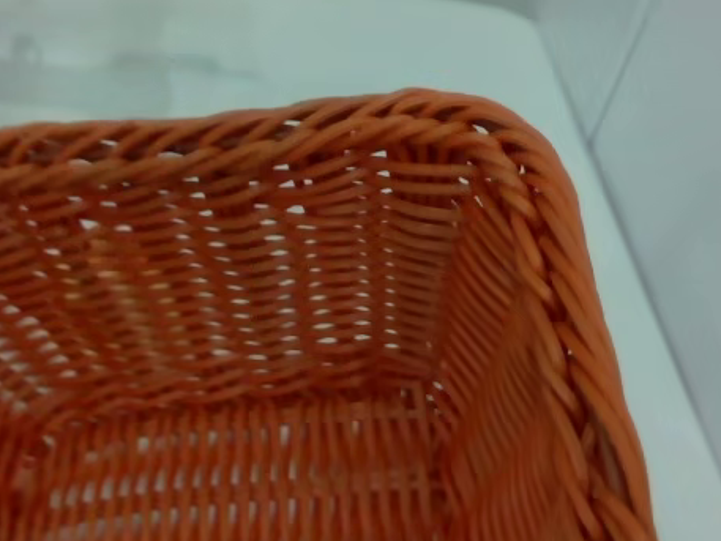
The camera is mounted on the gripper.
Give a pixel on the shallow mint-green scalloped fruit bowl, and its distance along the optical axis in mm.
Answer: I can't tell, because I don't see any shallow mint-green scalloped fruit bowl.
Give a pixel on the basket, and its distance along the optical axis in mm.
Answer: (321,393), 374 mm
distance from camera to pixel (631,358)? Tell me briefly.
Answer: In camera coordinates, pixel (631,358) has a depth of 469 mm.
